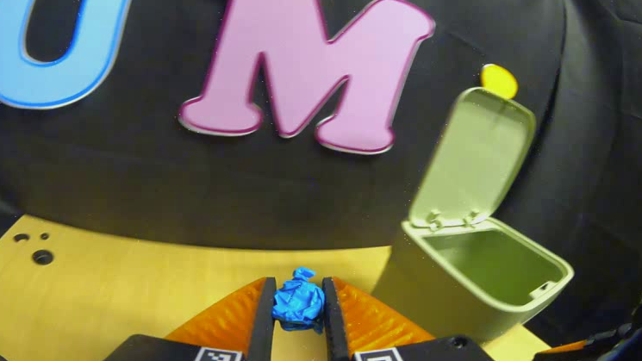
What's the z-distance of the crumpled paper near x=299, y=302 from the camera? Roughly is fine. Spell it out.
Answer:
Twelve centimetres.
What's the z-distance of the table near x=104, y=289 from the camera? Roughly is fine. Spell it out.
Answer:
Thirty-four centimetres.
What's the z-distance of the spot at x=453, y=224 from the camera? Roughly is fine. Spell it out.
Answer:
Thirty-five centimetres.
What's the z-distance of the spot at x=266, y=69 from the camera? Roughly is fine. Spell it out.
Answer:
Thirty-three centimetres.
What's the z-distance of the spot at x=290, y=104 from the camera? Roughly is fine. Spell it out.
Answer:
Thirty-seven centimetres.
